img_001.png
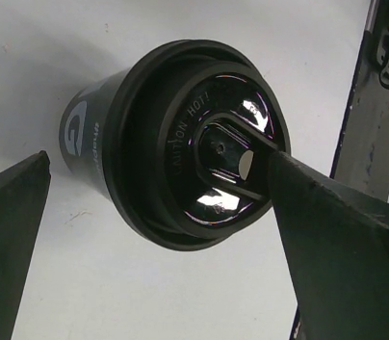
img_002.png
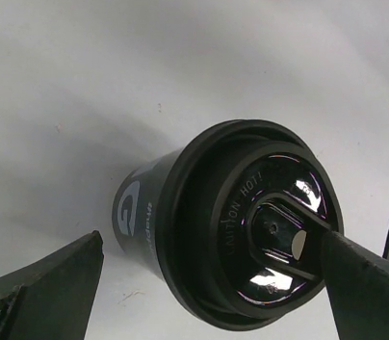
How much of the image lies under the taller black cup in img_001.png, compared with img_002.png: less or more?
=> more
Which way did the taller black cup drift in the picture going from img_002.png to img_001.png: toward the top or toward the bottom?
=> toward the top
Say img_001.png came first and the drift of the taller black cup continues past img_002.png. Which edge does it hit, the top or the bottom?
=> the bottom
